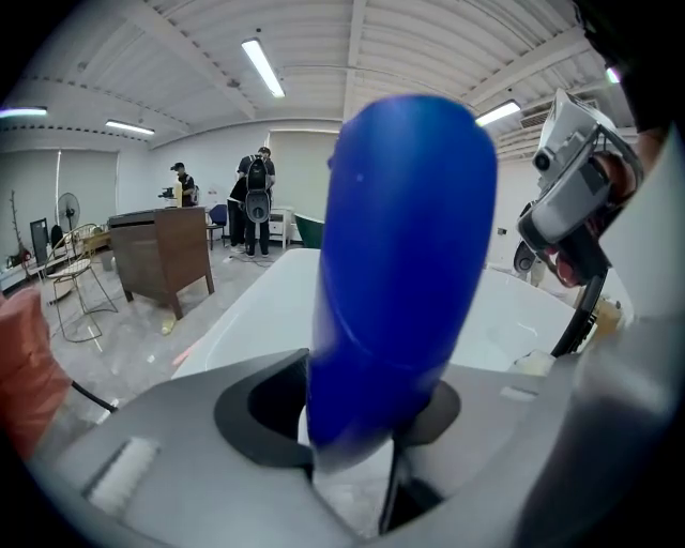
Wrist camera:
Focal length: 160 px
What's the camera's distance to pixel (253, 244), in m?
2.32
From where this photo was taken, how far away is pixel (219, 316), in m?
1.01
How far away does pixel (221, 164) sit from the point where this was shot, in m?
2.90
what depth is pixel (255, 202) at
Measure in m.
2.02
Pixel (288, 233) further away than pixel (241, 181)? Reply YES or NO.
YES
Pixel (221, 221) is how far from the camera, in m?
2.67
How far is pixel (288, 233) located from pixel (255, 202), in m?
1.40
